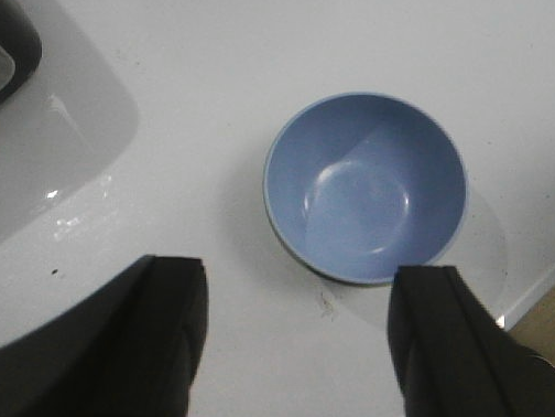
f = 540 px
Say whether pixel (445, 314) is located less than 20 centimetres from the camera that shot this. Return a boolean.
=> true
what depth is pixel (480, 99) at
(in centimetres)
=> about 44.5 centimetres
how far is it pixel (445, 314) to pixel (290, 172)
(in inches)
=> about 11.6 inches
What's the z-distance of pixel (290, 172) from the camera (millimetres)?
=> about 387 millimetres
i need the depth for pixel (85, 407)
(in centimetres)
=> about 8.0 centimetres
